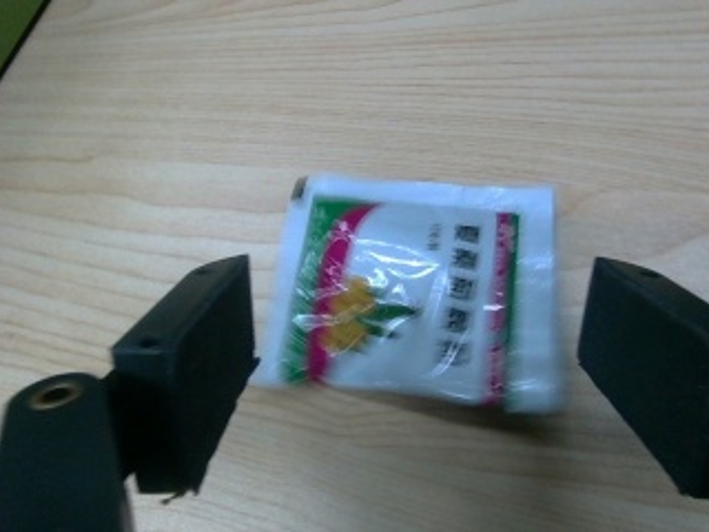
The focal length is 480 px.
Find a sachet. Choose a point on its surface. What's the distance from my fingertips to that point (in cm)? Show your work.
Where the fingertips would meet: at (407, 293), depth: about 11.2 cm
Sachet: at (422, 293), depth: about 13.2 cm
Ahead = object depth - fingertip depth = 13.2 - 11.2 = 2.0 cm
Right of the fingertips: about 0.6 cm
Down from the fingertips: about 0.1 cm
Straight-line distance = sqrt(ahead^2 + right^2 + down^2) = sqrt(2.0^2 + 0.6^2 + 0.1^2) = 2.1 cm
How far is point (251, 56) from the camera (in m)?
0.201
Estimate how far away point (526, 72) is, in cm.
17.1
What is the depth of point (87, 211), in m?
0.182
